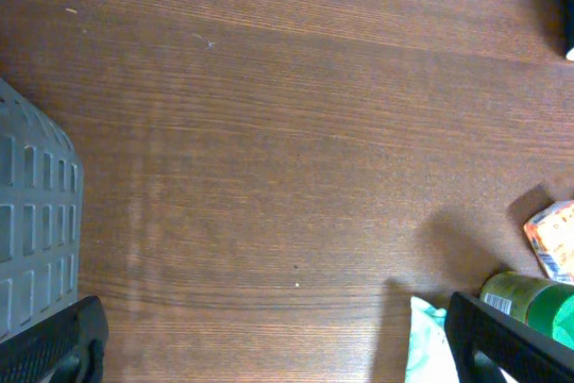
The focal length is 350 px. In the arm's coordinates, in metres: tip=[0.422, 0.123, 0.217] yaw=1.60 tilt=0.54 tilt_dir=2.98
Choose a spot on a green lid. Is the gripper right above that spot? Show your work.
Green lid: pixel (571, 314)
Where the gripper would land: (249, 246)
Offset right in the image ≈ 0.250 m
Offset up in the image ≈ -0.047 m
Image right, in the arm's axes = (cos(yaw), sin(yaw)) = (cos(1.60), sin(1.60)) = (-0.029, 1.000)
Image up, in the arm's axes = (-sin(yaw), cos(yaw)) = (-1.000, -0.029)
Move = offset right · image right + offset up · image up = 0.250 · (-0.029, 1.000) + (-0.047) · (-1.000, -0.029) = (0.040, 0.251) m
Target = tip + move = (0.422, 0.123) + (0.040, 0.251) = (0.462, 0.374) m
Length of the move = √(0.040² + 0.251²) = 0.254 m
Lined up (within 0.02 m)? 0.254 ≥ 0.02, so no
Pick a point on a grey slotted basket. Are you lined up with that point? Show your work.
Grey slotted basket: pixel (9, 164)
Where the gripper would land: (249, 246)
Offset right in the image ≈ -0.131 m
Offset up in the image ≈ 0.053 m
Image right, in the arm's axes = (cos(yaw), sin(yaw)) = (cos(1.60), sin(1.60)) = (-0.029, 1.000)
Image up, in the arm's axes = (-sin(yaw), cos(yaw)) = (-1.000, -0.029)
Move = offset right · image right + offset up · image up = -0.131 · (-0.029, 1.000) + 0.053 · (-1.000, -0.029) = (-0.049, -0.133) m
Target = tip + move = (0.422, 0.123) + (-0.049, -0.133) = (0.373, -0.010) m
Length of the move = √((-0.049)² + (-0.133)²) = 0.142 m
Lined up (within 0.02 m)? 0.142 ≥ 0.02, so no
